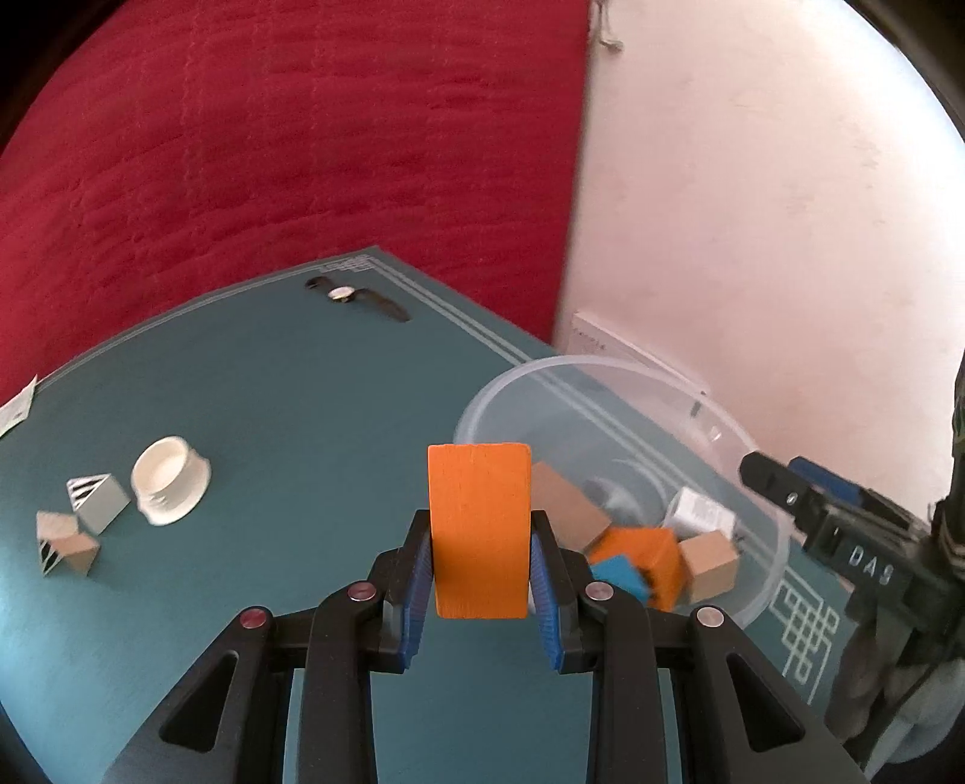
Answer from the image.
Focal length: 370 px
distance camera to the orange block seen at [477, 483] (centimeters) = 10
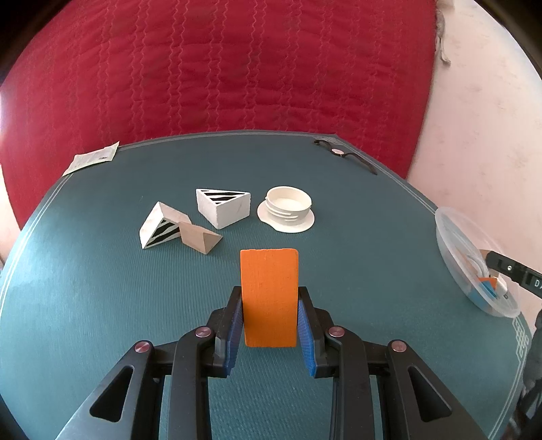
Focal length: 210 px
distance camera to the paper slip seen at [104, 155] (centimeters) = 33
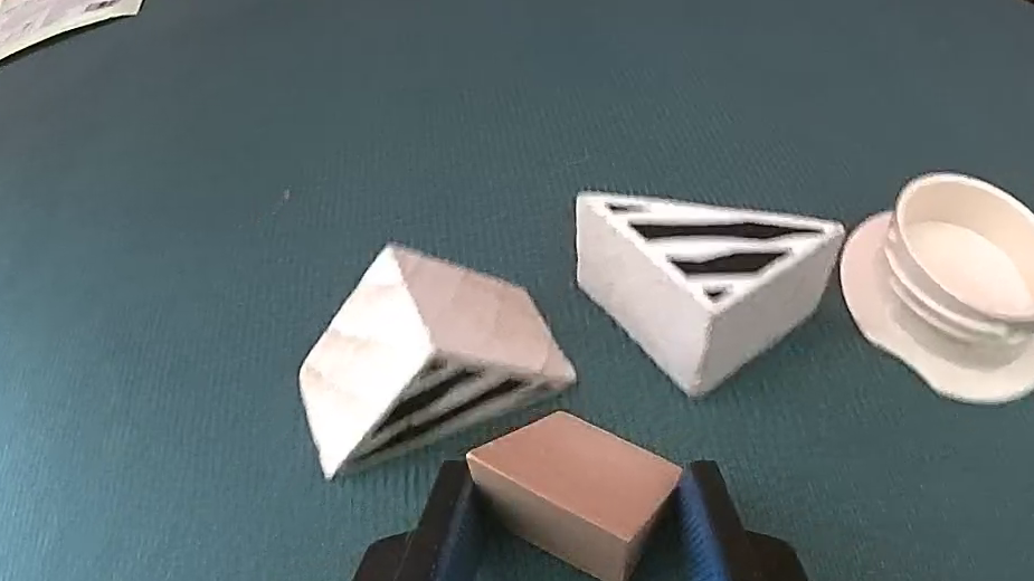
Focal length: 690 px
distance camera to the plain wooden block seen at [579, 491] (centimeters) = 11
